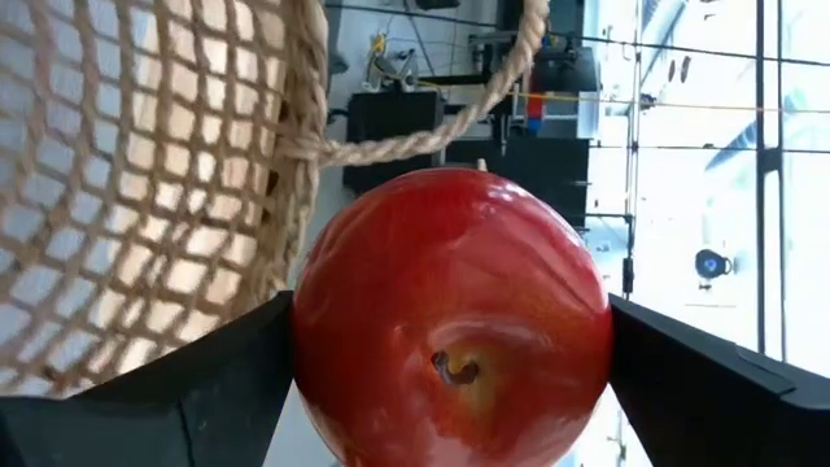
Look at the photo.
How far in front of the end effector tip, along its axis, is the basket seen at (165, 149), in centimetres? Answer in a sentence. The remaining forward travel before the fingers are even with the basket seen at (165, 149) is 16.1 cm.
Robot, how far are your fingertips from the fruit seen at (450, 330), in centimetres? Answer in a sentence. Measured from the fingertips, the fruit seen at (450, 330) is 2.9 cm away.
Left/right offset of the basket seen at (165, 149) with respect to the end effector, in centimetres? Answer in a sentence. The left-right offset of the basket seen at (165, 149) with respect to the end effector is 16.2 cm left.
